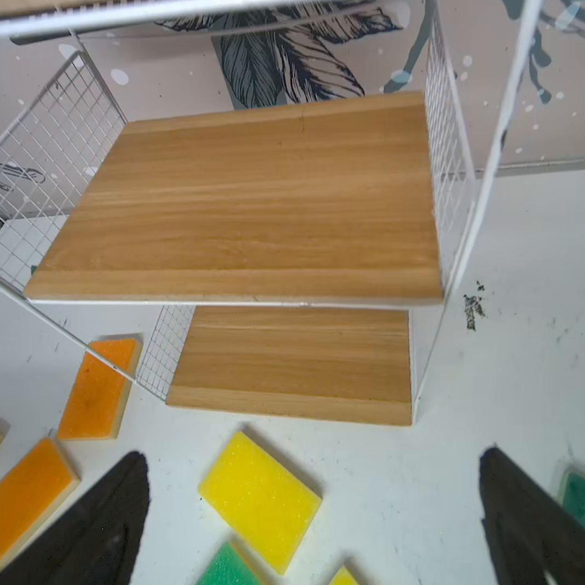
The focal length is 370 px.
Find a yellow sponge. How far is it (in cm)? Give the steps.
Location: (266, 504)
Endpoints: (214, 463), (302, 538)
Apparent size = √((302 - 214)² + (538 - 463)²) = 116 px
Actual size ≈ 11.3 cm
Depth = focal length · actual size / apparent size = 370 · 11.3 / 116 = 36.0 cm
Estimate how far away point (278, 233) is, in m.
0.250
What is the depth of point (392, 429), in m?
0.404
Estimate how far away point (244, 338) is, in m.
0.479
